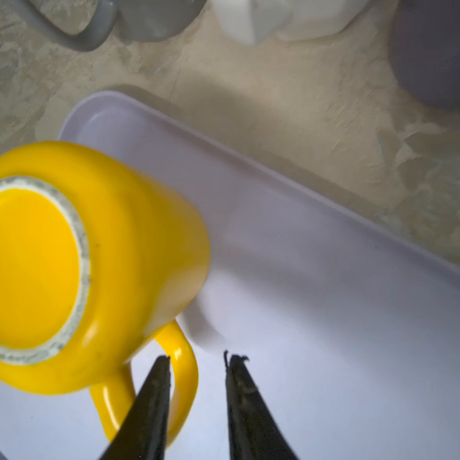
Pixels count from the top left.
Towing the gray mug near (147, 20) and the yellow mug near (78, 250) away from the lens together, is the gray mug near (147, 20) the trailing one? no
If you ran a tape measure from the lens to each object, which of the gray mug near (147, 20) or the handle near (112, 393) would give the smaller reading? the handle
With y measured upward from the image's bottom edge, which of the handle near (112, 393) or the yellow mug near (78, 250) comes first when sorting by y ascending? the handle
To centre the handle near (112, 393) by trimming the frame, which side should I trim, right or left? right
